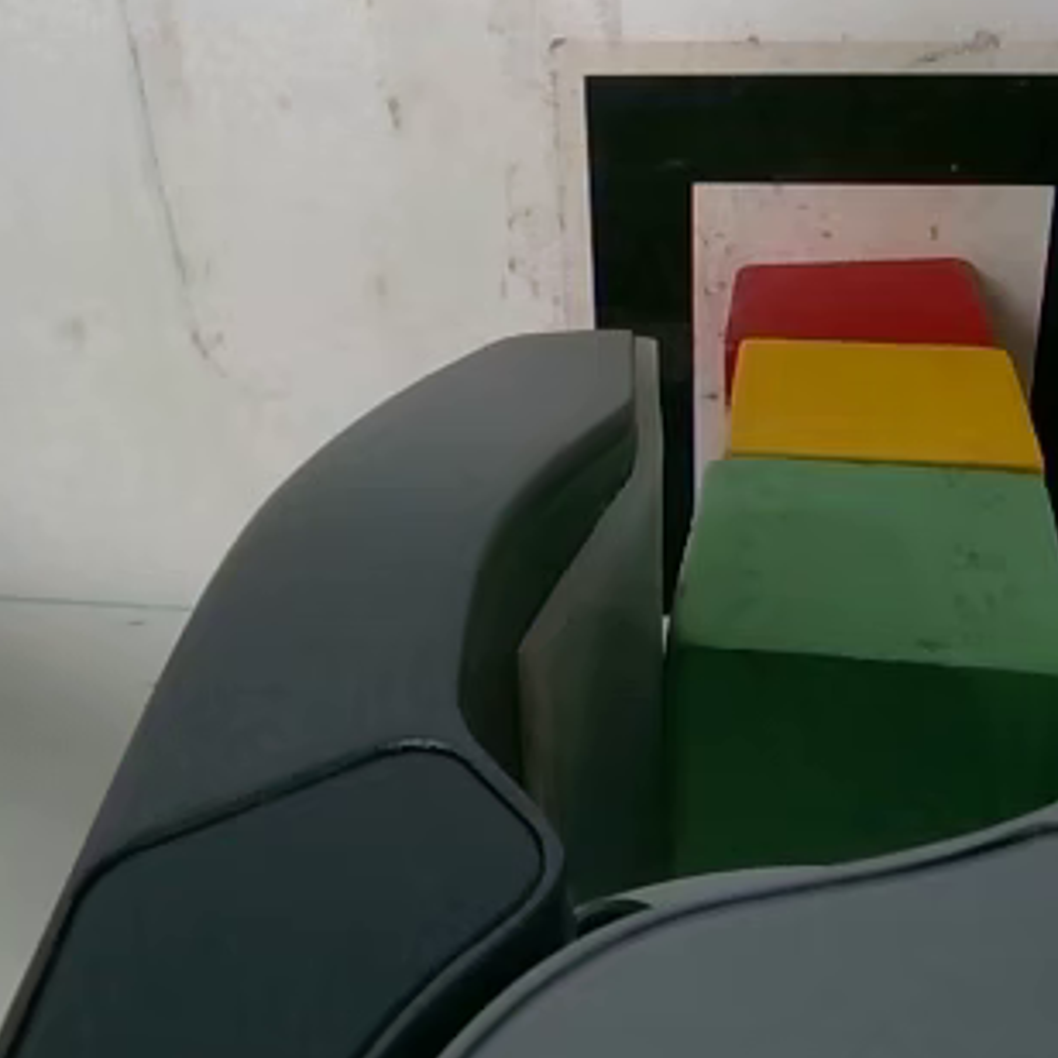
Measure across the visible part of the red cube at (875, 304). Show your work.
Real size ~ 4.3 cm
Edge pixels: (726, 329), (981, 287)
Size in pixels = sqrt((981 - 726)**2 + (329 - 287)**2) = 258 px
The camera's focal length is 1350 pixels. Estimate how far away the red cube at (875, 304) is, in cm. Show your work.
Distance from the camera = focal length * real size / size in pixels = 1350 * 4.3 / 258 = 22.5 cm
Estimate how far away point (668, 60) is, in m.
0.22
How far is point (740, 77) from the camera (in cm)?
22.2
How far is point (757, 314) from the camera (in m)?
0.22
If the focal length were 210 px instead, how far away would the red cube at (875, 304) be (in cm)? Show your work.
Distance from the camera = focal length * real size / size in pixels = 210 * 4.3 / 258 = 3.5 cm
